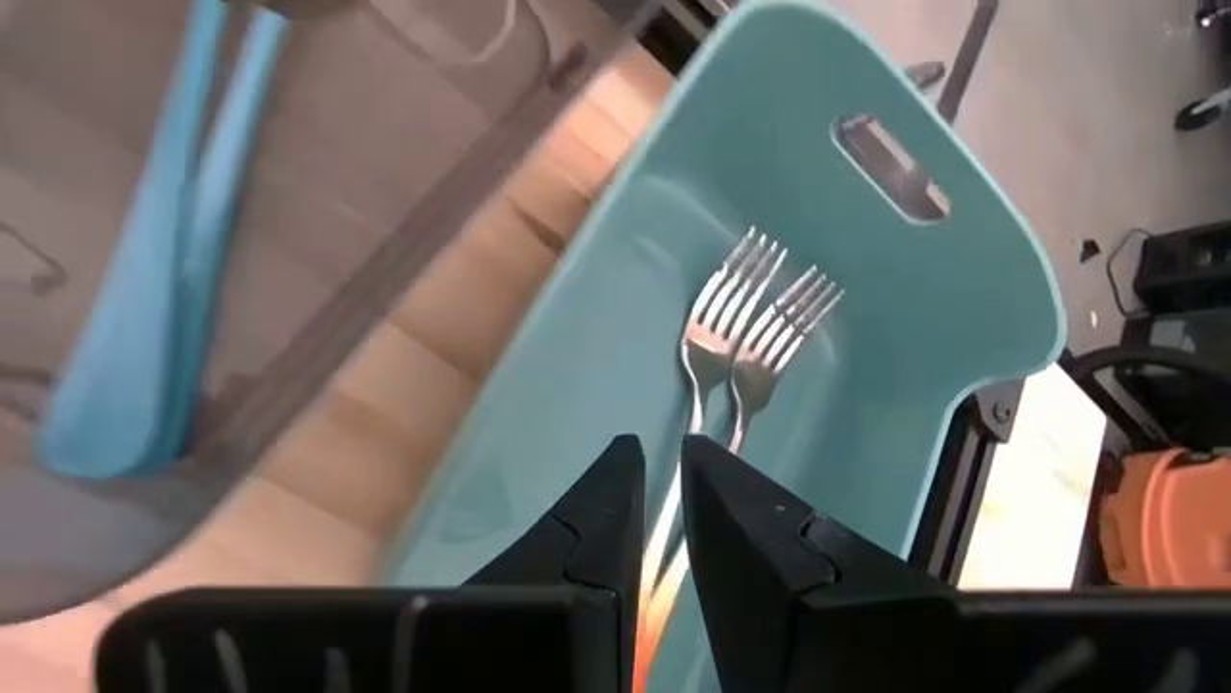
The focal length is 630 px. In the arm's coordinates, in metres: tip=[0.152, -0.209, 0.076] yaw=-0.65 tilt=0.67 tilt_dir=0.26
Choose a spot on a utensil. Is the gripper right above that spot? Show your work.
Utensil: at (789, 320)
Spot straight below the gripper: (519, 451)
Offset right in the image ≈ 0.101 m
Offset up in the image ≈ 0.048 m
Image right, in the arm's axes = (cos(yaw), sin(yaw)) = (cos(-0.65), sin(-0.65)) = (0.796, -0.605)
Image up, in the arm's axes = (-sin(yaw), cos(yaw)) = (0.605, 0.796)
Move = offset right * image right + offset up * image up = 0.101 * (0.796, -0.605) + 0.048 * (0.605, 0.796) = (0.109, -0.023) m
Target = tip + move = (0.152, -0.209) + (0.109, -0.023) = (0.261, -0.232) m
Length of the move = sqrt(0.109^2 + (-0.023)^2) = 0.111 m
Lined up (within 0.02 m)? 0.111 >= 0.02, so no
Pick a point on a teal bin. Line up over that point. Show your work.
Teal bin: at (943, 326)
Spot straight below the gripper: (519, 451)
Offset right in the image ≈ 0.128 m
Offset up in the image ≈ 0.041 m
Image right, in the arm's axes = (cos(yaw), sin(yaw)) = (cos(-0.65), sin(-0.65)) = (0.796, -0.605)
Image up, in the arm's axes = (-sin(yaw), cos(yaw)) = (0.605, 0.796)
Move = offset right * image right + offset up * image up = 0.128 * (0.796, -0.605) + 0.041 * (0.605, 0.796) = (0.127, -0.045) m
Target = tip + move = (0.152, -0.209) + (0.127, -0.045) = (0.279, -0.254) m
Length of the move = sqrt(0.127^2 + (-0.045)^2) = 0.135 m
Lined up before the move (within 0.02 m)? 0.135 >= 0.02, so no
